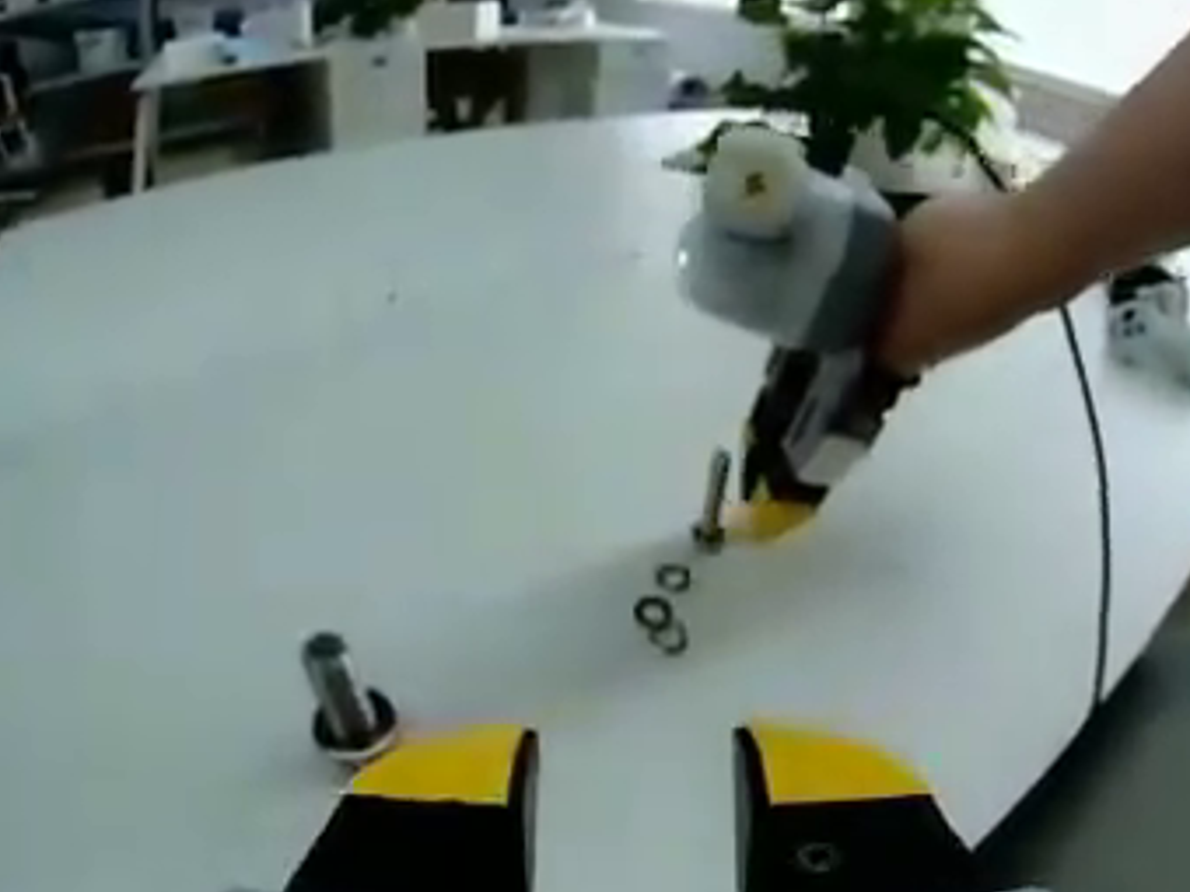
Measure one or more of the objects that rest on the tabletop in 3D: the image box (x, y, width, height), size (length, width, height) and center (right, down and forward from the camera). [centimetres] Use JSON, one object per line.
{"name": "metal bolt", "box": [301, 633, 73, 119], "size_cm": [1.9, 1.7, 6.7], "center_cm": [-9.9, 10.4, 26.8]}

